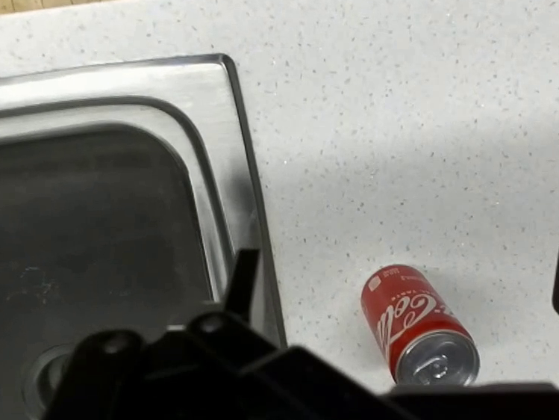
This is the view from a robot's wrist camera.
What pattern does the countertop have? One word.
Speckled
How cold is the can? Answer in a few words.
Can't tell from the photo.
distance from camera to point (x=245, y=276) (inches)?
5.5 inches
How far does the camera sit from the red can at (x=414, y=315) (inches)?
13.7 inches
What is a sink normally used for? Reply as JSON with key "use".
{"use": "washing"}
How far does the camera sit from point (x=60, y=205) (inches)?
20.8 inches
